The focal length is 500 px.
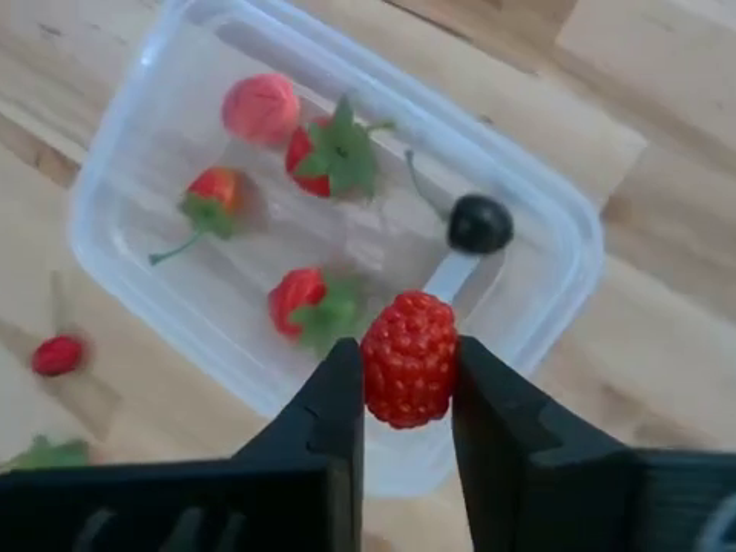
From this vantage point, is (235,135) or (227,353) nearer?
(227,353)

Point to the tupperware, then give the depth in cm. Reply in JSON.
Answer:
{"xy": [324, 230], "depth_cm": 22.3}

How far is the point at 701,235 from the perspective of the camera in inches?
7.39

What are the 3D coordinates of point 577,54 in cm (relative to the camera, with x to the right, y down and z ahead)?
(8.0, -8.5, 19.2)

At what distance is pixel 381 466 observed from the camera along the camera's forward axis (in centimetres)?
17.6

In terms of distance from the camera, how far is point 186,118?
9.26 inches

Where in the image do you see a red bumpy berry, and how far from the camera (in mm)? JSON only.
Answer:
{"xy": [408, 358], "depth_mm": 99}

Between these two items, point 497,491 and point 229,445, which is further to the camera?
point 229,445

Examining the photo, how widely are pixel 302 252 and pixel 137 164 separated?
0.10 meters

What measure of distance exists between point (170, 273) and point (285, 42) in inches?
5.03

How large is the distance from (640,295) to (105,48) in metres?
0.27

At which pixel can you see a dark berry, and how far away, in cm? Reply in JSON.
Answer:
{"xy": [480, 224], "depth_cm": 18.5}

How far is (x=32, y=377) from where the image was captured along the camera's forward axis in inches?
10.88

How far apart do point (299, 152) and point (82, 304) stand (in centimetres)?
15.9

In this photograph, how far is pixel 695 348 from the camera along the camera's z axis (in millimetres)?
192

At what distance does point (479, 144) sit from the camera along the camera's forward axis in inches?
6.15

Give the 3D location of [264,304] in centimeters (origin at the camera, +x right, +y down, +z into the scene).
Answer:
(-4.9, 1.3, 23.4)

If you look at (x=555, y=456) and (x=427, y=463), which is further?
(x=427, y=463)

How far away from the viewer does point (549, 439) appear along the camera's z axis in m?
0.07

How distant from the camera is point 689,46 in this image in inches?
7.19
